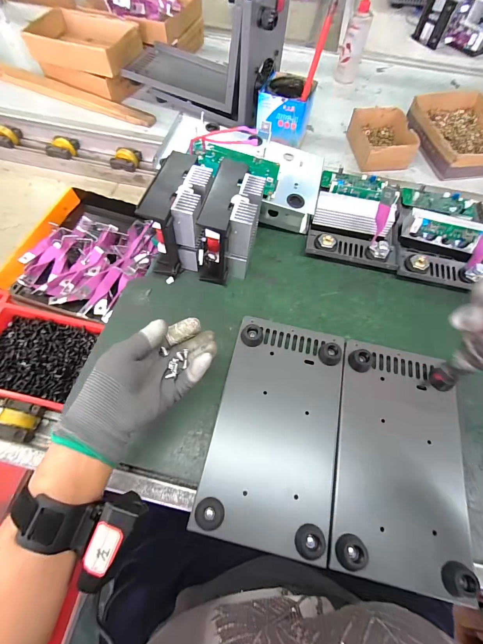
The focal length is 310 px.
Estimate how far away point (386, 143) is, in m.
0.624
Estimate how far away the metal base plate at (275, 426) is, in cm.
38.5
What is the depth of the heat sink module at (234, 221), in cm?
46.4
